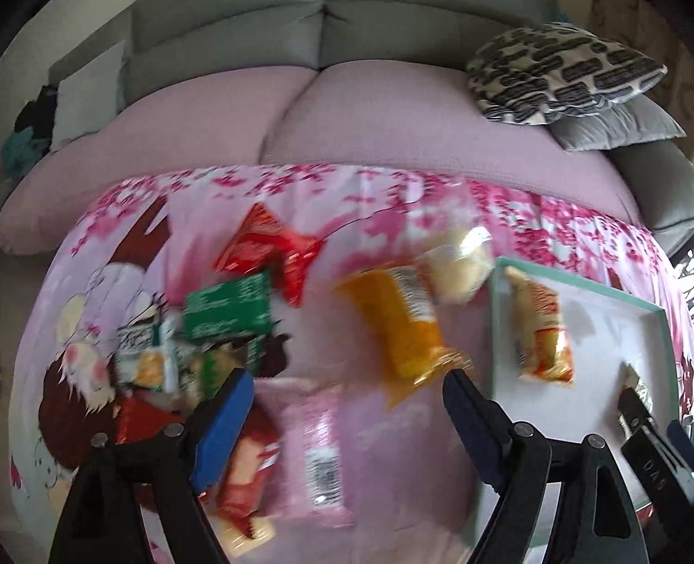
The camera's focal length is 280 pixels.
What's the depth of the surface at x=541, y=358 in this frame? roughly 16.3 cm
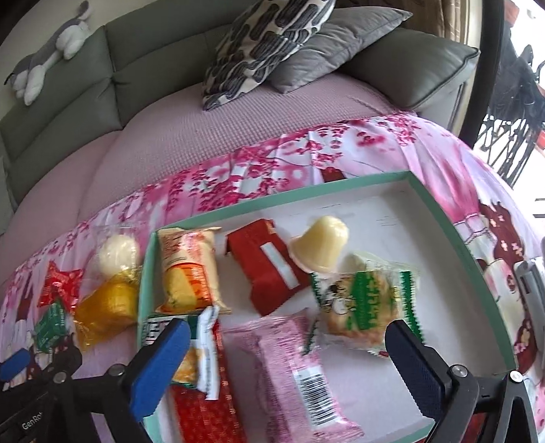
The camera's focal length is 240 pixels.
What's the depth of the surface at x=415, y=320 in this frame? roughly 11.5 cm
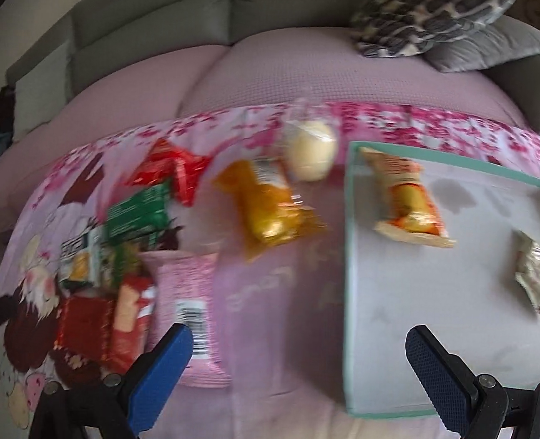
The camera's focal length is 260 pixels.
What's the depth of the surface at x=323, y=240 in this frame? roughly 21.1 cm
